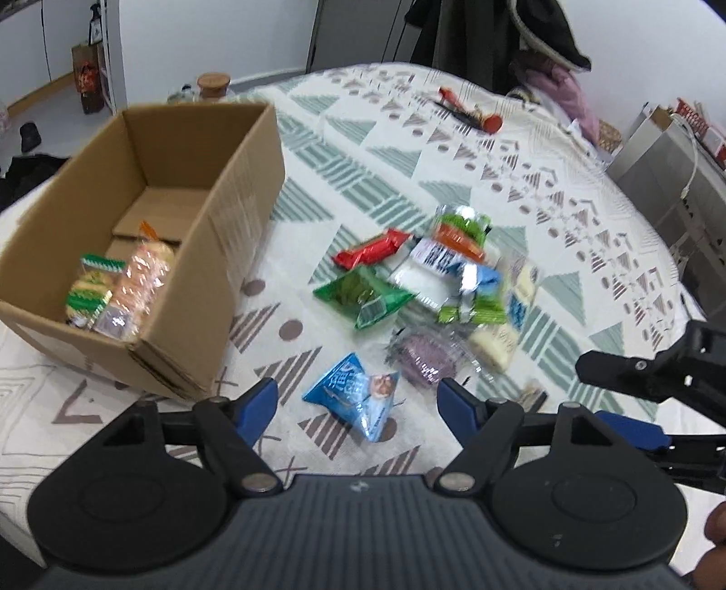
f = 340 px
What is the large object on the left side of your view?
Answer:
An open cardboard box
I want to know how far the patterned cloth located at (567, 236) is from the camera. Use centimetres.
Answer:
35.6
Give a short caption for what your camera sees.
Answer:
Wrapped snacks on a patterned tablecloth
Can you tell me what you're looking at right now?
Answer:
I see a table with a patterned cloth, a scatter of small colourful wrapped packets, and an open cardboard box with a couple of packets inside, with my black gripper in the foreground.
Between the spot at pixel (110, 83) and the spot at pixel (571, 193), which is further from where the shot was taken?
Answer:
spot at pixel (110, 83)
